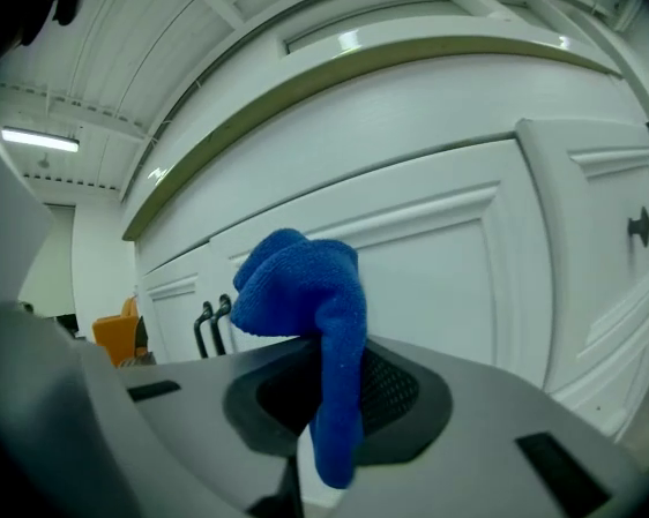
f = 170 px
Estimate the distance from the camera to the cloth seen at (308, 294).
9 cm
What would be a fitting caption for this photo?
A gripper holds up a blue cloth in front of white cabinets.
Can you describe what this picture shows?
A wide-angle view from a grey gripper shows a fuzzy blue cloth in front of white panelled cabinets with dark handles, with an orange chair-like object in the background on the left.
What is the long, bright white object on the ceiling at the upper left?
A light fixture
